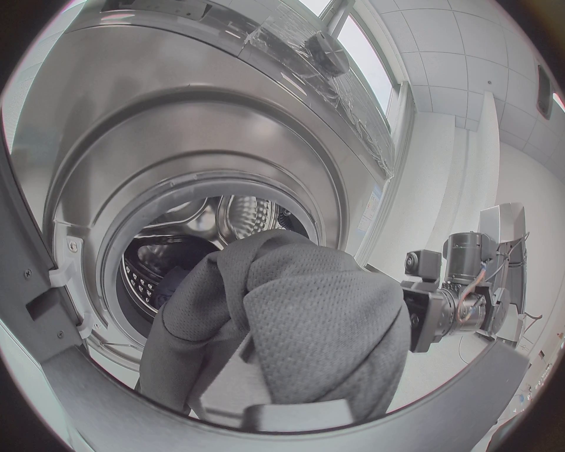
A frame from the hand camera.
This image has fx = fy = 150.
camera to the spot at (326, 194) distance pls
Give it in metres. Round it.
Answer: 0.21 m
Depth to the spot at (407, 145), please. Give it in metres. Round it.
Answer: 1.62 m
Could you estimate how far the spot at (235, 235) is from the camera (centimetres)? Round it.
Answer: 48 cm
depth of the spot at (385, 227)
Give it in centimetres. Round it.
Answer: 192 cm
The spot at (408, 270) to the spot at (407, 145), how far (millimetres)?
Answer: 2485 mm
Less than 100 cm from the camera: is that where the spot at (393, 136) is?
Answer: no
